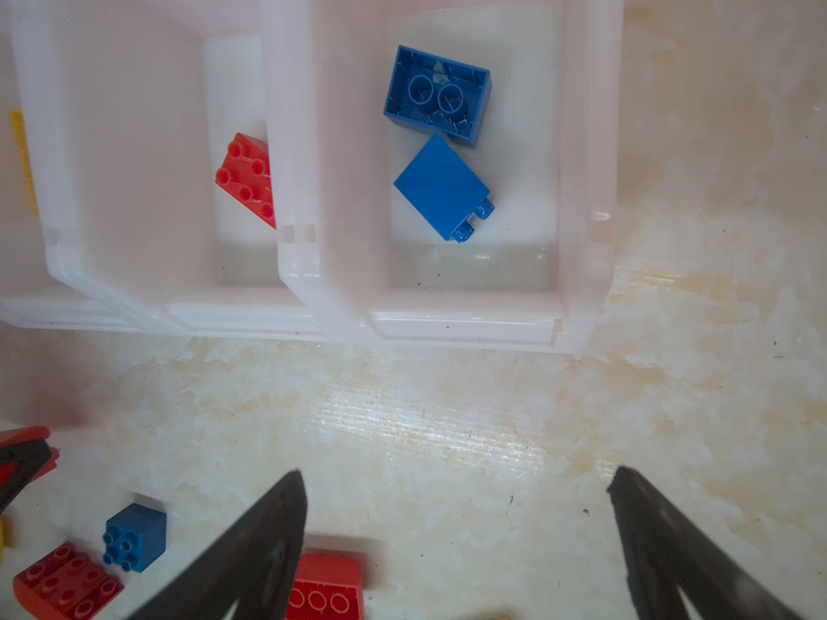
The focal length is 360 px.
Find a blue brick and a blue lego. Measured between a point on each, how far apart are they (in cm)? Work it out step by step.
Blue brick: pixel (136, 530), depth ~ 26.3 cm
Blue lego: pixel (441, 186), depth ~ 17.5 cm
Offset across the image ~ 31.3 cm
Depth offset = 26.3 - 17.5 = 8.8 cm
Straight-line distance = sqrt(offset across the image**2 + depth offset**2) = sqrt(31.3**2 + 8.8**2) = 32.5 cm
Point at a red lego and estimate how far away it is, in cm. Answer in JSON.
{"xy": [242, 175], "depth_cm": 20.6}
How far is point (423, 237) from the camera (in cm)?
21.4
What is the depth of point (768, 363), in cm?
19.3
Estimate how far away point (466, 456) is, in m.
0.230
